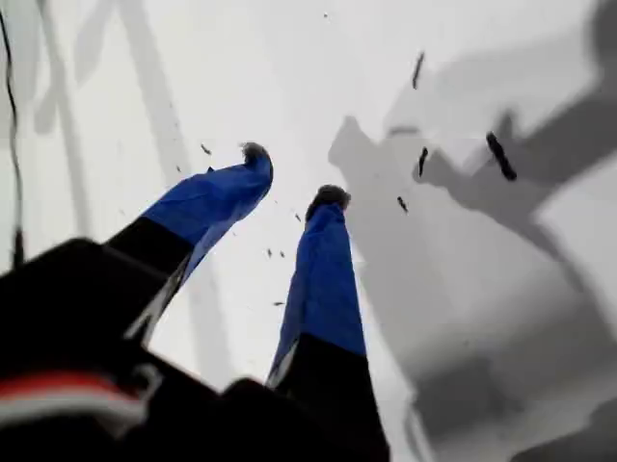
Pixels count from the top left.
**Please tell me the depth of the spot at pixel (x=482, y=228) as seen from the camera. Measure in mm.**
159 mm

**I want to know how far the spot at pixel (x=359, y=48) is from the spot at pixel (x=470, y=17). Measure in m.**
0.042 m

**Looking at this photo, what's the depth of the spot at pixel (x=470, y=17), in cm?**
14.9 cm

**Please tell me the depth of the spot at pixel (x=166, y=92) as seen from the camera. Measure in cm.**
25.7 cm

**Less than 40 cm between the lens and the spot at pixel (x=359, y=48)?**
yes

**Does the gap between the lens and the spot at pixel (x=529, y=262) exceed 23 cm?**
no

